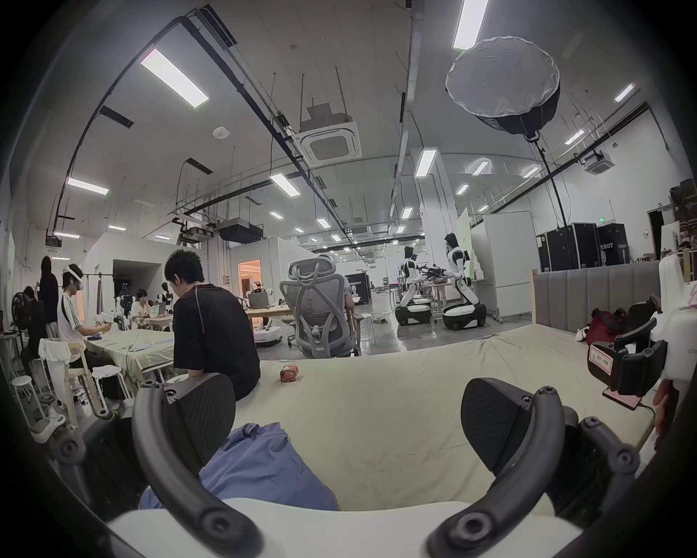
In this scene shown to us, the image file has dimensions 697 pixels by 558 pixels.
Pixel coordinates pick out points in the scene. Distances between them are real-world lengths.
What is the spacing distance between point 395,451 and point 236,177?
6.17 meters

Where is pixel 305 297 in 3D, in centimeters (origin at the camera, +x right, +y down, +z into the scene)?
(-31.1, 12.5, 145.6)

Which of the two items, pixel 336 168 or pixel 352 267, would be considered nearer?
pixel 336 168

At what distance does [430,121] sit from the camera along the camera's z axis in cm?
357.5

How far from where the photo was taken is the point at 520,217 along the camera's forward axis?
2418 mm

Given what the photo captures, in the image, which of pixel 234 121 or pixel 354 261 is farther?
pixel 354 261

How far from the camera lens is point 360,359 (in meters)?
1.15

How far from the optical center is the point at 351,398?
2.348ft

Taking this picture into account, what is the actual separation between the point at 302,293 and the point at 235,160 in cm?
475.9

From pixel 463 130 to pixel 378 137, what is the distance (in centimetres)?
217.8

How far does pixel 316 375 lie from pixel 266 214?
6623 mm

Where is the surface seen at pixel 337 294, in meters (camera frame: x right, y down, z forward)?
(-0.078, 0.102, 1.447)

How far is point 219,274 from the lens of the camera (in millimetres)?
5657

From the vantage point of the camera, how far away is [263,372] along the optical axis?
3.379 feet

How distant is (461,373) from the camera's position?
2.432 ft

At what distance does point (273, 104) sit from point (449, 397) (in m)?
4.79

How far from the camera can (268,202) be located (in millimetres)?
6056

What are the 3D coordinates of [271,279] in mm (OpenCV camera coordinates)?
(-2299, 0, 5888)

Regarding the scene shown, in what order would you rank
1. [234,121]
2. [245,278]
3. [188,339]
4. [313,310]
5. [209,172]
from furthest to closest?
1. [245,278]
2. [209,172]
3. [234,121]
4. [313,310]
5. [188,339]

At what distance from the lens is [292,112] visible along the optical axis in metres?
3.23

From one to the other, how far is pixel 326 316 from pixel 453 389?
3.269 feet

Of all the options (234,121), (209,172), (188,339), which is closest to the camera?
(188,339)
